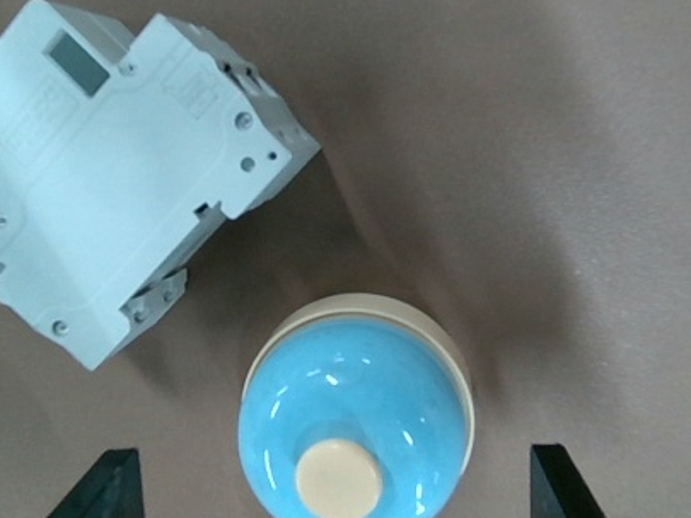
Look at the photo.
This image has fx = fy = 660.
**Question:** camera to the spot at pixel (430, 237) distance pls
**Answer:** 178 millimeters

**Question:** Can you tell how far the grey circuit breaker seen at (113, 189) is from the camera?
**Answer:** 151 millimeters

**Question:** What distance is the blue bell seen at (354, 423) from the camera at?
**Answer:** 153 millimeters

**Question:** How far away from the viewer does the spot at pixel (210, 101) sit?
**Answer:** 143 millimeters

